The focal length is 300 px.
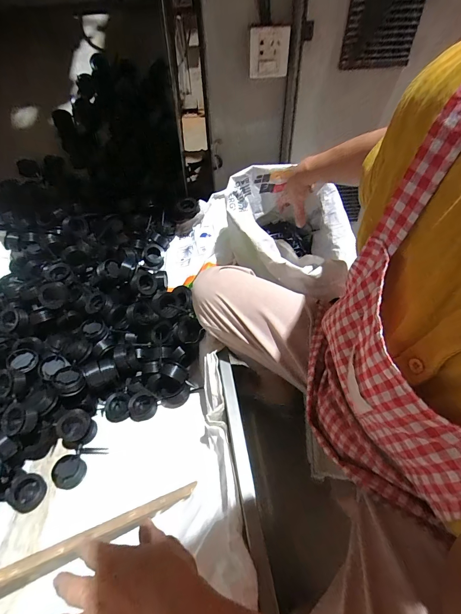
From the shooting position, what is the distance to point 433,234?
0.219m

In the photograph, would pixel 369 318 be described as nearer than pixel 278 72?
Yes

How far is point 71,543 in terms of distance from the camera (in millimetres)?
468

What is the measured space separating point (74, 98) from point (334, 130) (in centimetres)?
85.7

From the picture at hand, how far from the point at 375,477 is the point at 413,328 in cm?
21.7

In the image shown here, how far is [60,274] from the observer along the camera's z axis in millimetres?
760

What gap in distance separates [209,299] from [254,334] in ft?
0.327

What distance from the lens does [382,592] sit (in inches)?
10.34

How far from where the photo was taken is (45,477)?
619mm

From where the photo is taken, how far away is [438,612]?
0.248 m

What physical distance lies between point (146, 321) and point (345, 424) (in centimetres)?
51.8

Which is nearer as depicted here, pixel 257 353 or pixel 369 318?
pixel 369 318

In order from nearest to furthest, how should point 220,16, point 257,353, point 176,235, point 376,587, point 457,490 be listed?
point 457,490 < point 376,587 < point 257,353 < point 220,16 < point 176,235

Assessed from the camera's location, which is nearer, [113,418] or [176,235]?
[113,418]

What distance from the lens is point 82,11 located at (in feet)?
3.461

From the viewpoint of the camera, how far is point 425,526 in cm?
31.0

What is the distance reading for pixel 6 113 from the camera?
3.606 feet

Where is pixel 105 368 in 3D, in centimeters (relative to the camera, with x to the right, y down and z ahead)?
(-28.4, 13.9, 67.9)

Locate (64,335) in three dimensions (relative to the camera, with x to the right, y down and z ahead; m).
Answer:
(-0.403, 0.070, 0.728)

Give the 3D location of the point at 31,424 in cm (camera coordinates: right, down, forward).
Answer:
(-39.4, 23.2, 59.3)

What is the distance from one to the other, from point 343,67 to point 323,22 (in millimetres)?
94

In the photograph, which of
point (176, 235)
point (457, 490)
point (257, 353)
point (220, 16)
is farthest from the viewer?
point (176, 235)
